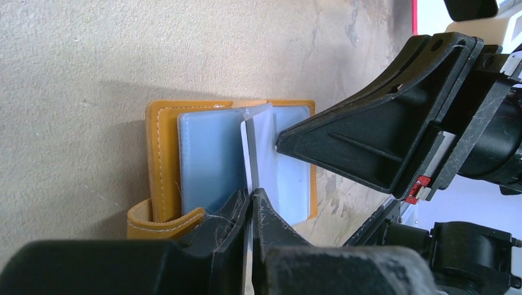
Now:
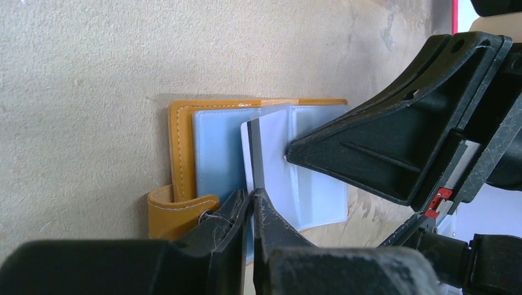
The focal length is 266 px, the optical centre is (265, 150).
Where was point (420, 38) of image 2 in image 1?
[383, 34]
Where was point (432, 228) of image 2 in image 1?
[397, 219]
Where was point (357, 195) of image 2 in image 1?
[326, 192]
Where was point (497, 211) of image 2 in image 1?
[453, 198]
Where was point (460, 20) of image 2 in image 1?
[418, 18]
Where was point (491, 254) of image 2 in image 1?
[449, 241]
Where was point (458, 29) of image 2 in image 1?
[418, 26]
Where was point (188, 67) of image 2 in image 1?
[135, 65]
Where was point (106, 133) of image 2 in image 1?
[32, 144]
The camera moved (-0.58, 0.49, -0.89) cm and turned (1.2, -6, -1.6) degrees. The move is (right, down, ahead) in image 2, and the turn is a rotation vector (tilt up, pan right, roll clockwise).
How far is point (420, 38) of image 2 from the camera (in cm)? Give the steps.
In image 1: (383, 34)
Lens distortion: small
Corrected for the turn = (383, 34) rotated by (-1.2, 6, 1.6) degrees = (420, 38)
Parallax in x = 420 - 420 = 0 px, too small to triangulate
Depth ≈ 35.9 cm
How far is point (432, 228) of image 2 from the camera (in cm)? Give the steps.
In image 1: (397, 219)
Lens distortion: small
Corrected for the turn = (397, 219) rotated by (-1.2, 6, 1.6) degrees = (432, 234)
Parallax in y = 234 - 228 = 6 px, too small to triangulate
Depth ≈ 44.5 cm
